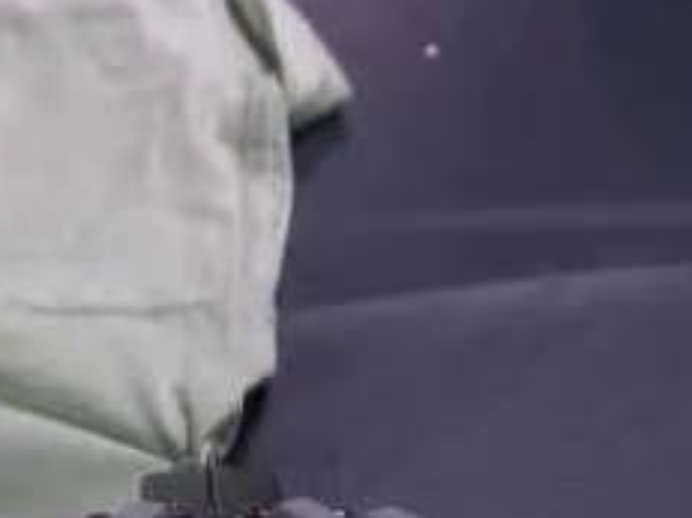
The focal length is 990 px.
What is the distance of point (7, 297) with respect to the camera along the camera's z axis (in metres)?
0.287

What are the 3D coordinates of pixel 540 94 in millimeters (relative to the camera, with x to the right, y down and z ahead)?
(72, -63, 397)

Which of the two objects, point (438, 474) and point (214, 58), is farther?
point (214, 58)

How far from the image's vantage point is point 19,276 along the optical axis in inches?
11.82

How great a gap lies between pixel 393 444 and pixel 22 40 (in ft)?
0.791

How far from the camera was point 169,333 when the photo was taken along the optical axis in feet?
0.925

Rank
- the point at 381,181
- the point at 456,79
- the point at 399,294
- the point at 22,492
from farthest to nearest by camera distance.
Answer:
1. the point at 456,79
2. the point at 381,181
3. the point at 399,294
4. the point at 22,492

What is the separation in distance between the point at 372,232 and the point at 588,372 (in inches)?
3.18

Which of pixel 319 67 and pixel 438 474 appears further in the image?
pixel 319 67

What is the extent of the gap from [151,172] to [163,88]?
0.157 ft

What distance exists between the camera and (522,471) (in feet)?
0.891

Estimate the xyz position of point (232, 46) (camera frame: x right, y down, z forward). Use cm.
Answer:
(-4.8, -8.7, 40.1)

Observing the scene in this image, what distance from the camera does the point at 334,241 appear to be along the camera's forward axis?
13.00 inches

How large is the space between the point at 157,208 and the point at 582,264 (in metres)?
0.138

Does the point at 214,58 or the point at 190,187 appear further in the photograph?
the point at 214,58

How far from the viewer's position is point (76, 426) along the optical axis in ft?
0.851

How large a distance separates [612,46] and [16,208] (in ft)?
0.817

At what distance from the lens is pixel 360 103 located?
1.272 feet

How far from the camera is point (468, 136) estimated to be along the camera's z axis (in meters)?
0.375

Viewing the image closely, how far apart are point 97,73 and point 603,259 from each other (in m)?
0.200

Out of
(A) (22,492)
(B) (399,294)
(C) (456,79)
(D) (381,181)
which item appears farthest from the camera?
(C) (456,79)

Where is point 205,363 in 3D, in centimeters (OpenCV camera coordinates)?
(-4.0, 2.9, 27.5)

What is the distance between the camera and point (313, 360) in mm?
292
